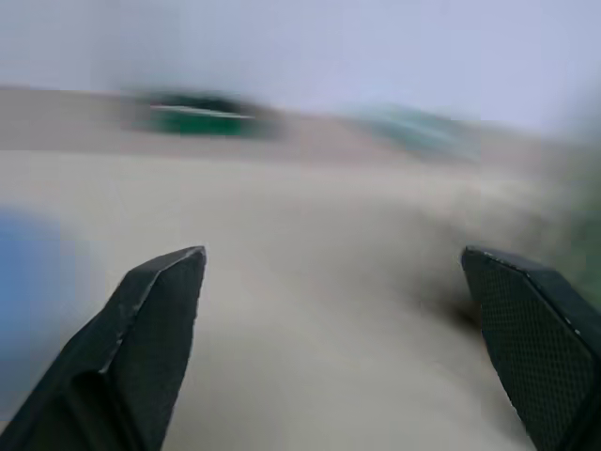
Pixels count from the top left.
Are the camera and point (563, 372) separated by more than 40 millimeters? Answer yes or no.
yes

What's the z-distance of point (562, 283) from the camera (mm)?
Seen from the camera, point (562, 283) lies at a depth of 71 millimeters.

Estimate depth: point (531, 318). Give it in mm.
In this image, the depth of point (531, 318) is roughly 70 millimeters.

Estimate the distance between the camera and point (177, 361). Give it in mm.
The photo places point (177, 361) at a depth of 78 millimeters.

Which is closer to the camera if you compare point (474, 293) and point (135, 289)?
Looking at point (474, 293) and point (135, 289), what sits nearer the lens is point (135, 289).

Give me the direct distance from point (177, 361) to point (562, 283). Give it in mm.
Point (562, 283) lies at a distance from point (177, 361) of about 79 millimeters.

